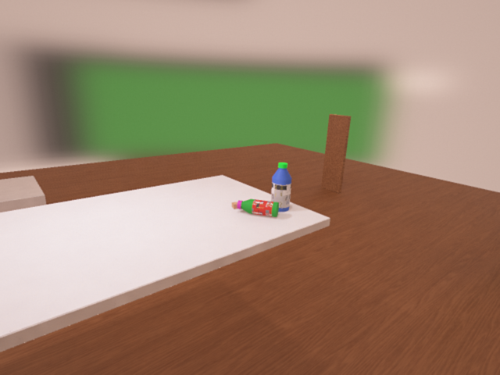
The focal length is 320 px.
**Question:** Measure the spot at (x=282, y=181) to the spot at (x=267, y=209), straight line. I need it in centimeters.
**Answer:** 10.9

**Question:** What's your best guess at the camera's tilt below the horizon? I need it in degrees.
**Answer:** 18

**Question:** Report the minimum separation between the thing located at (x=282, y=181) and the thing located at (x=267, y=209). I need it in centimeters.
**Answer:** 1.9

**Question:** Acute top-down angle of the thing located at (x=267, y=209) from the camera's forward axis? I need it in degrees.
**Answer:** 75

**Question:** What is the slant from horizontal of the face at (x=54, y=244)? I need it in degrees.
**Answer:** 0

